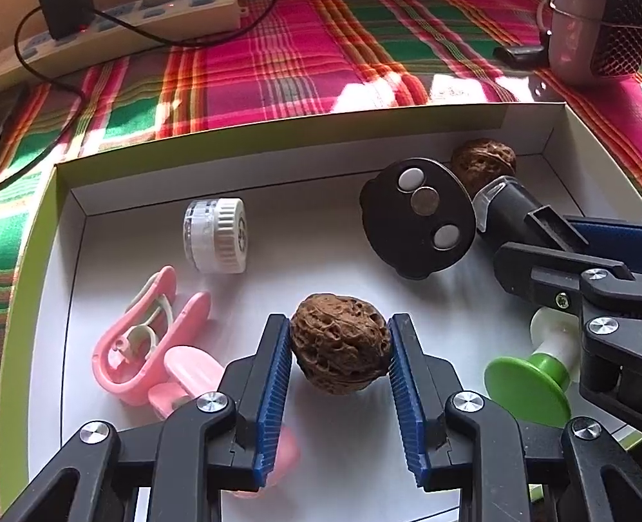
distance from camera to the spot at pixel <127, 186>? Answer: It's 15.4 cm away.
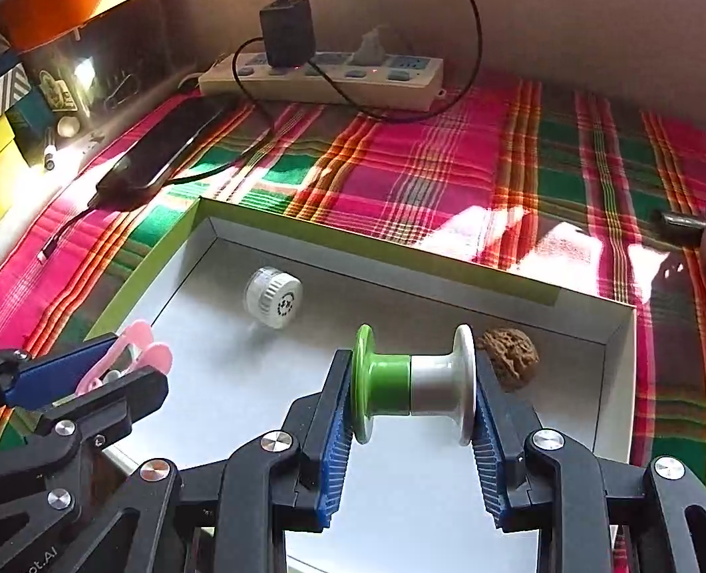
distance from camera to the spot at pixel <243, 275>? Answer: It's 23.0 cm away.
